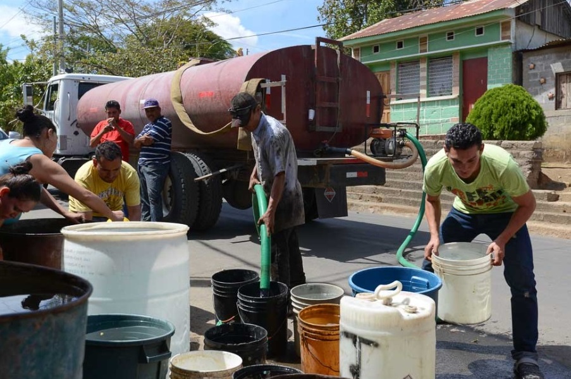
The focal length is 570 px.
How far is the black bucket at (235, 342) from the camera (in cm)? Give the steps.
Edges: (203, 340), (268, 348)
Physical size ≈ 38.9 cm
Apparent size = √((268 − 203)² + (348 − 340)²) = 65 px
Depth = focal length × physical size ÷ apparent size = 570 × 38.9 ÷ 65 = 341.1 cm
